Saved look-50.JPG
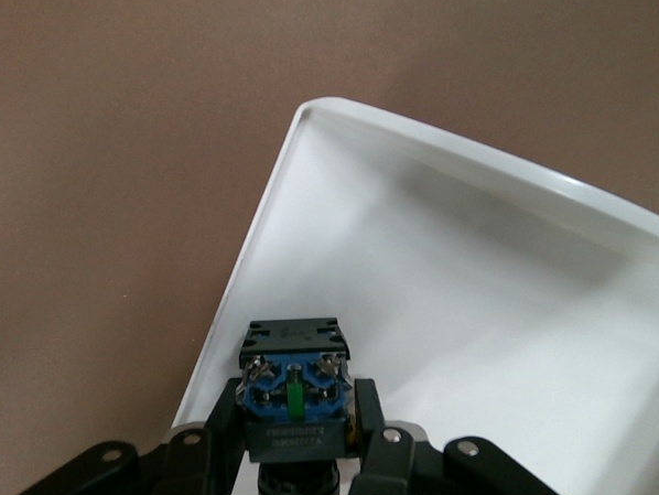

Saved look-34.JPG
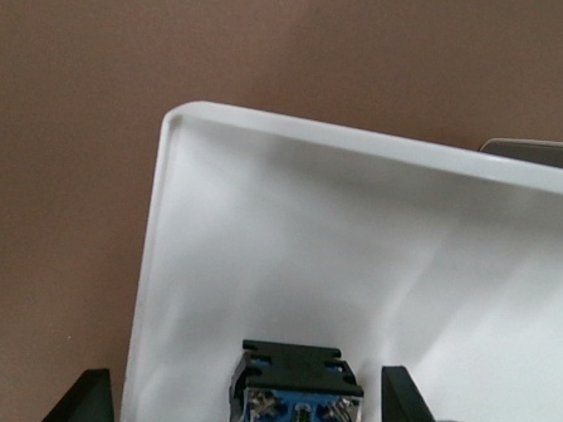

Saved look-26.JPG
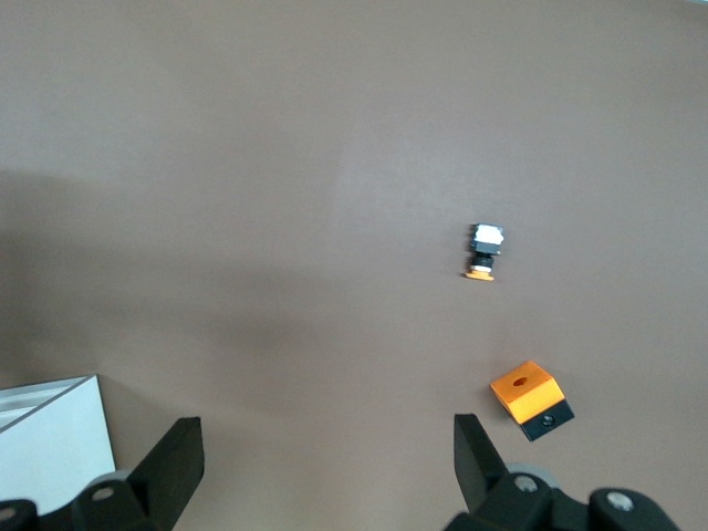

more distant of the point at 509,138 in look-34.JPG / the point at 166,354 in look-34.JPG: the point at 509,138 in look-34.JPG
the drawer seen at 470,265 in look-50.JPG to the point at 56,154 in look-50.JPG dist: 0.263 meters
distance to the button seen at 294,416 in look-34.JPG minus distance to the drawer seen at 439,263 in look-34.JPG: -0.031 meters
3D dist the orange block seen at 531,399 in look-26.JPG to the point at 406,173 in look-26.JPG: 0.350 meters
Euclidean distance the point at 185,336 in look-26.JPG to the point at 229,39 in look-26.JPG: 0.424 meters
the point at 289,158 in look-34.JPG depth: 0.145 meters
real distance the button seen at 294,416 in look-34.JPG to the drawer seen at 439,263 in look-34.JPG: 0.071 meters
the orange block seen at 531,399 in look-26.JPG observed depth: 0.566 meters
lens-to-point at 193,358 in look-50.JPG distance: 0.315 meters
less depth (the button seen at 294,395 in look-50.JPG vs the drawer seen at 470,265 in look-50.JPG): the button
